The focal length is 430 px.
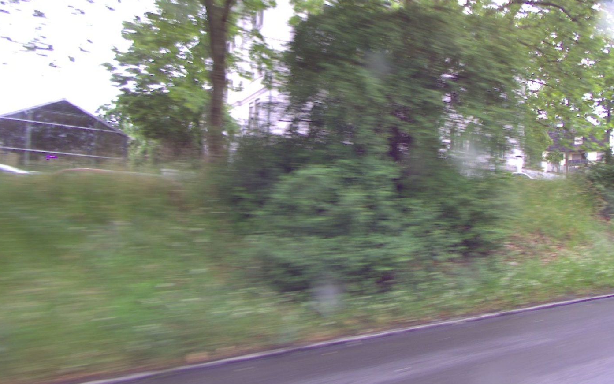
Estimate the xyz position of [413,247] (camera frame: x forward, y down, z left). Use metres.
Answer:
(6.81, 0.85, -1.71)

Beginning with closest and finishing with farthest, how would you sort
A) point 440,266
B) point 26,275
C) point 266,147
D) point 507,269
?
1. point 26,275
2. point 440,266
3. point 507,269
4. point 266,147

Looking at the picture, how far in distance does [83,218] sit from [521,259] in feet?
26.9

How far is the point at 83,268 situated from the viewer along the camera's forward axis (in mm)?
6200

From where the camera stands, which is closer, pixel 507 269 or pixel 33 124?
pixel 507 269

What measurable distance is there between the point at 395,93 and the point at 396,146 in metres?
2.14

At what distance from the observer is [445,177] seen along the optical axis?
23.2ft

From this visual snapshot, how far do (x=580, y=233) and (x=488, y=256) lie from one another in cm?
573

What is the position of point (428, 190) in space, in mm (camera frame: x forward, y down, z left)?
(7551, -21, -2149)

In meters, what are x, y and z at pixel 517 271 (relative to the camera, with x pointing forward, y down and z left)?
(7.93, 1.44, -3.97)

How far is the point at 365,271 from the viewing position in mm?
6331

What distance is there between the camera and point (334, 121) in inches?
299

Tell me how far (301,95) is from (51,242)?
4.33 m

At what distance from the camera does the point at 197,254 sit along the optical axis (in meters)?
6.91

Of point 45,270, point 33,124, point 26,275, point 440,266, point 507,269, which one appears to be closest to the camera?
point 26,275

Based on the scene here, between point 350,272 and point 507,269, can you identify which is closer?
point 350,272

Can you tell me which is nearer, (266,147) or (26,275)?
(26,275)

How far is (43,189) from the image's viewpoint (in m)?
7.44

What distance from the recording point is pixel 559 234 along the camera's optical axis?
11838 millimetres

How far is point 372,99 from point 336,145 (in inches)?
45.6

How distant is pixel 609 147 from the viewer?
15.5 m

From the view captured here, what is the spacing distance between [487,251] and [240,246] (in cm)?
477

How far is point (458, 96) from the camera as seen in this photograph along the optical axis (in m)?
8.05
